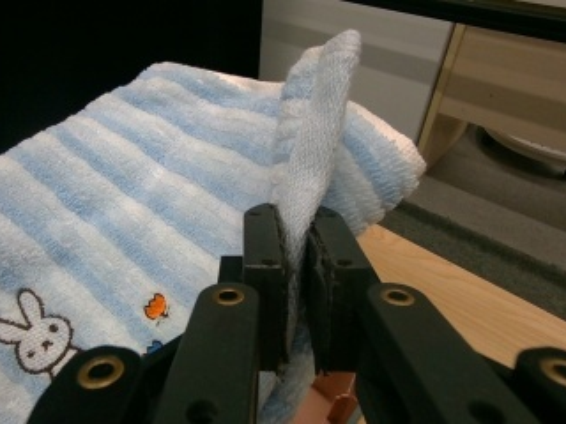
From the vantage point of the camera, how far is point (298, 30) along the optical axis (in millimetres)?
1377

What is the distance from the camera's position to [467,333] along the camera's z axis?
35.2 cm

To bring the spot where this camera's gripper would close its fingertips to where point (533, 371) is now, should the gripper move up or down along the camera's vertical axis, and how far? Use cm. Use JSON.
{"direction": "down", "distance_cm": 1.6}

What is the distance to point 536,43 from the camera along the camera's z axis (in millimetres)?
1060

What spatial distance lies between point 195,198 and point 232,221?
22 millimetres

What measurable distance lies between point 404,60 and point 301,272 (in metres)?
1.310

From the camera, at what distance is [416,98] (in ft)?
4.238

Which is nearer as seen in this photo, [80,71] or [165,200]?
[165,200]

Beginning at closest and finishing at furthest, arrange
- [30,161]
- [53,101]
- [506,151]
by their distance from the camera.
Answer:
[30,161]
[53,101]
[506,151]

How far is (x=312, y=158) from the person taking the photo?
0.106 m

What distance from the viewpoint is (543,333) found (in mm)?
359

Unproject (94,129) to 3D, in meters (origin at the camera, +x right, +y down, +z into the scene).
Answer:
(-0.083, -0.036, 0.164)

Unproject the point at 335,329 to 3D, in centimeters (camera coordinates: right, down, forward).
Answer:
(1.0, 2.3, 7.7)

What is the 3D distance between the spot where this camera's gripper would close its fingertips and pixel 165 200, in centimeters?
5.9

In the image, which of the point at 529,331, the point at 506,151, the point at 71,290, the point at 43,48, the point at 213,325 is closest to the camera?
the point at 213,325

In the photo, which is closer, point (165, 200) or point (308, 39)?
point (165, 200)

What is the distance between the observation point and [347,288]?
7.6cm

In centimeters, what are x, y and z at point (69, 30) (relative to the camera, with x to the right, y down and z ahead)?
(-51.7, -44.0, 89.0)

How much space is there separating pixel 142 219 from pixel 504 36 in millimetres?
1256

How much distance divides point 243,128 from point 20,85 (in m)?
0.961

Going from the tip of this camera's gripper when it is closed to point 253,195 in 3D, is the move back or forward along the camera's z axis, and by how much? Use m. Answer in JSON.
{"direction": "forward", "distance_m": 0.029}

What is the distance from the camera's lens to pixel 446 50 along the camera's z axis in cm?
118.9

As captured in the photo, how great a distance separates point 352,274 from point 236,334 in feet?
0.090

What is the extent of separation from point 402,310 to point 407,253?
37.6 cm

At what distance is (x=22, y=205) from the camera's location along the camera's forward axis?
129 mm

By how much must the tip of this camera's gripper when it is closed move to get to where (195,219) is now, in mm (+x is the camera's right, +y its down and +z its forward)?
(-33, -4, 26)

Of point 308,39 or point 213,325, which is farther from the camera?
point 308,39
